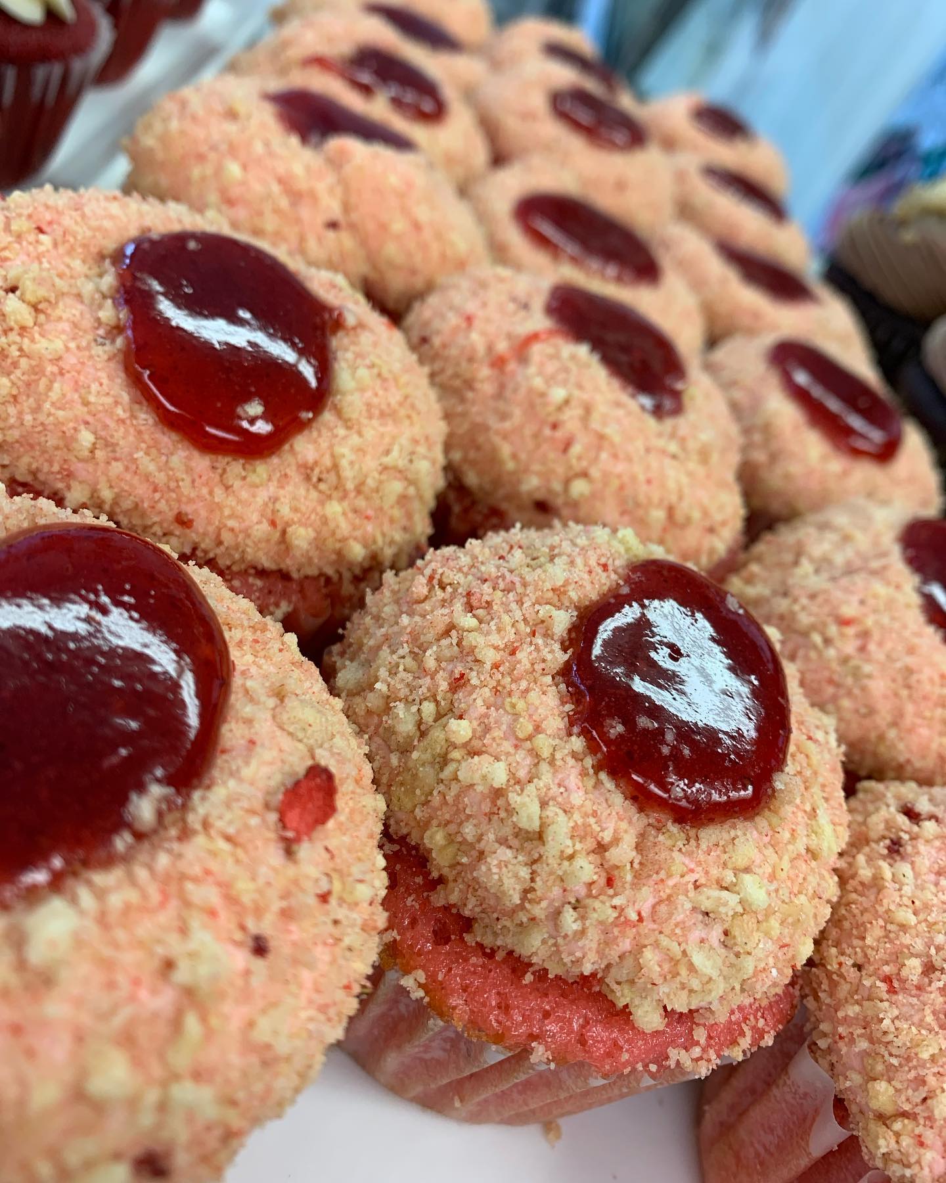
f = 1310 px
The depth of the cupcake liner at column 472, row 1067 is 173 millimeters.
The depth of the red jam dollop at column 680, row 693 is 162 millimeters.
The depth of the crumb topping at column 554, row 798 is 157 millimeters.
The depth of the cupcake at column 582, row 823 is 157 millimeters.
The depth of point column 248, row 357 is 172 millimeters.
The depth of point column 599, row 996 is 162 millimeters.
